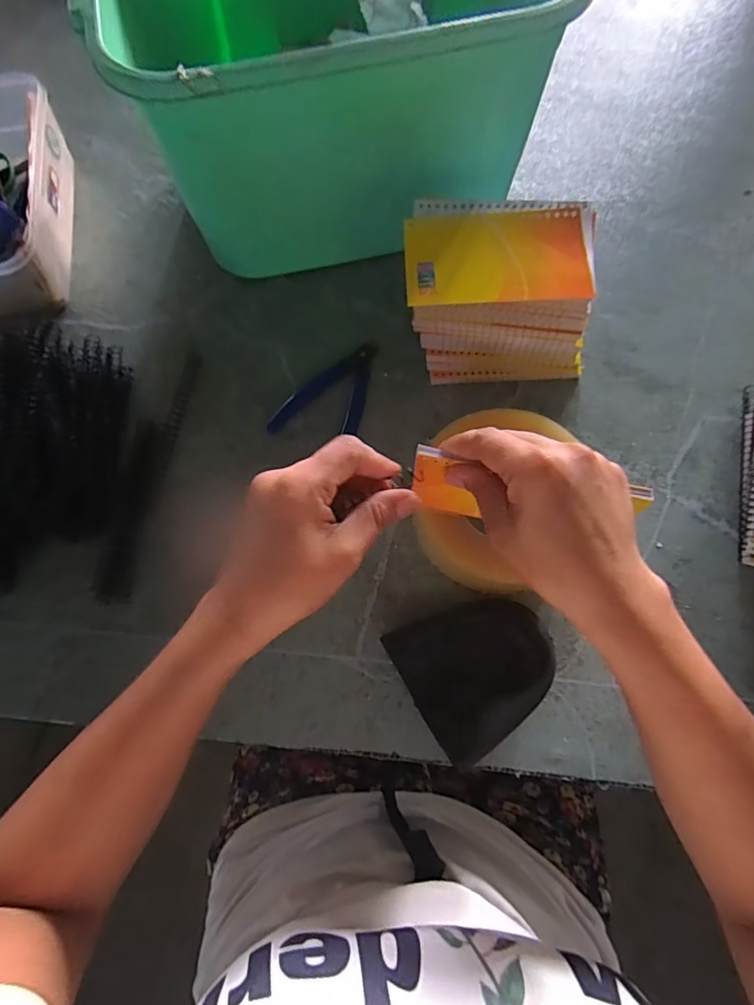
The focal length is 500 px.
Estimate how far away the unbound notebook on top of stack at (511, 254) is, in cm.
35.6
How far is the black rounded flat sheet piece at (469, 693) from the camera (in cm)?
35.5
